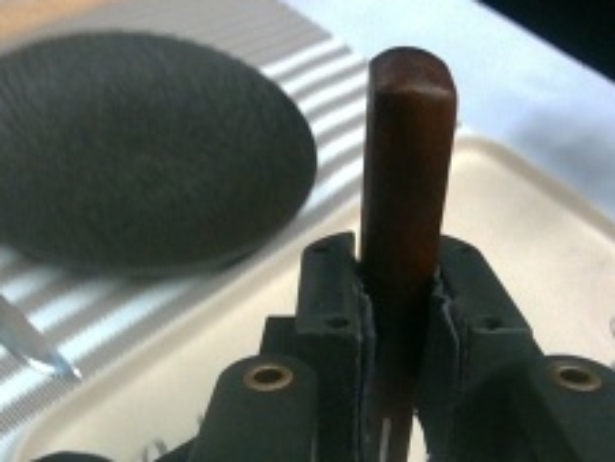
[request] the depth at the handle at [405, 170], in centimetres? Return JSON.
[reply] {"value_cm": 8.3}
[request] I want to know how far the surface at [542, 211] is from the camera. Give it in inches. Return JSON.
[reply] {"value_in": 16.4}
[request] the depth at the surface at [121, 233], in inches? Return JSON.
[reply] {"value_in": 12.5}
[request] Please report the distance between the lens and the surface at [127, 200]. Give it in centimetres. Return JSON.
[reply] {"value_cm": 33.5}
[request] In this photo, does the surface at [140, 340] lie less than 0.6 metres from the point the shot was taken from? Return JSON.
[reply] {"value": true}
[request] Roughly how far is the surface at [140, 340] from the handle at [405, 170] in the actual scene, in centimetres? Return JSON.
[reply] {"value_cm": 23.4}
